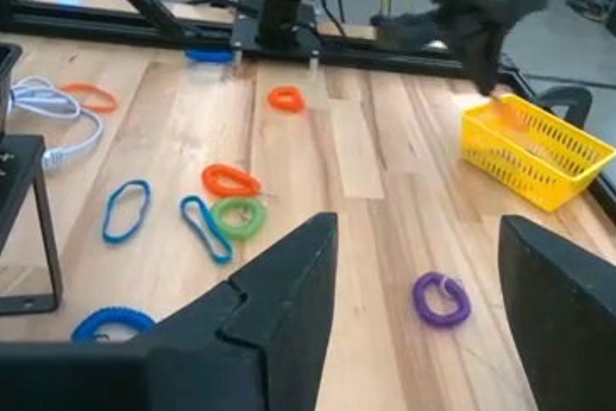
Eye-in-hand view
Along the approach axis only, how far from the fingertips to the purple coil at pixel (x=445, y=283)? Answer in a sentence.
The fingertips would come level with the purple coil at pixel (x=445, y=283) after a forward move of 295 millimetres.
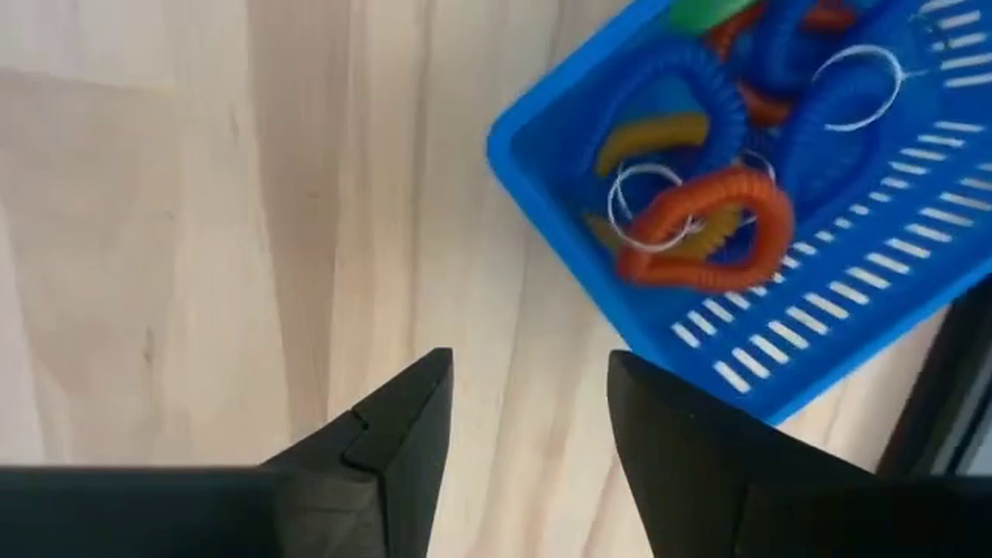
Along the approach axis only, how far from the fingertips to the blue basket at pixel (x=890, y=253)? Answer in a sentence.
The fingertips would come level with the blue basket at pixel (x=890, y=253) after a forward move of 49 millimetres.
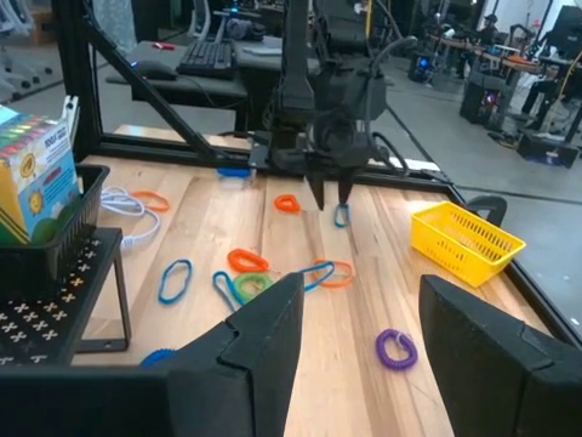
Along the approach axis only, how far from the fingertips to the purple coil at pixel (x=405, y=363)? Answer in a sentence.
The fingertips would come level with the purple coil at pixel (x=405, y=363) after a forward move of 249 millimetres.
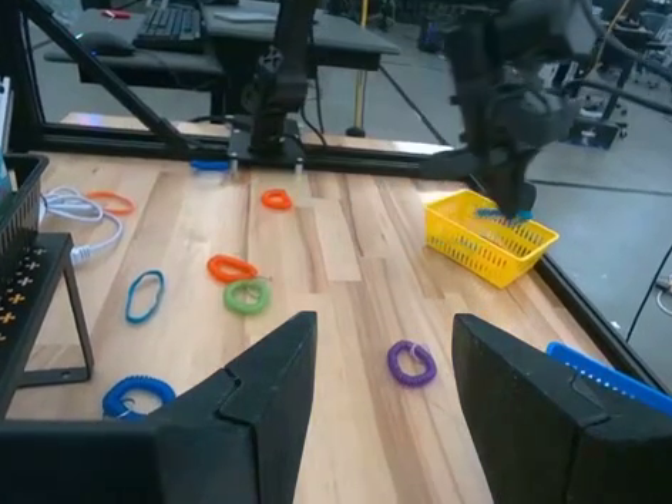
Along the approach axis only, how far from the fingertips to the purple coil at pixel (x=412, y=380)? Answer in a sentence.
The fingertips would come level with the purple coil at pixel (x=412, y=380) after a forward move of 261 millimetres.
